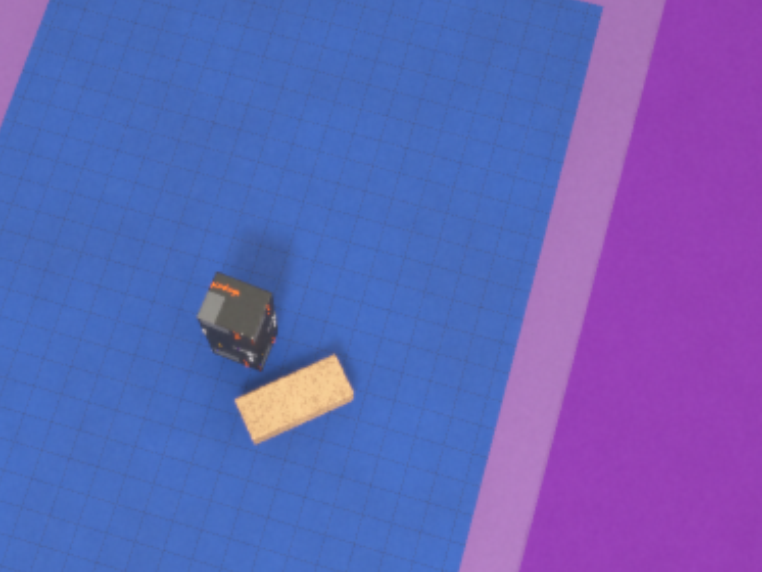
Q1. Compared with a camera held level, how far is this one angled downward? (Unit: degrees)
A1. 74°.

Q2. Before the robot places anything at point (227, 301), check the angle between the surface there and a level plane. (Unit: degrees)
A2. 0°.

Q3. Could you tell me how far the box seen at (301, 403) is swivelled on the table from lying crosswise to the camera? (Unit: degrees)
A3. 26°.

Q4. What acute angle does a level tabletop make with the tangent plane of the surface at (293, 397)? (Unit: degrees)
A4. 0°.

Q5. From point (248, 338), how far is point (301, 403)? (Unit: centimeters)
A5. 6.1 centimetres.

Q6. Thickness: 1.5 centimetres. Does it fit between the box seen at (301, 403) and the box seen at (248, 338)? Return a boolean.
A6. False

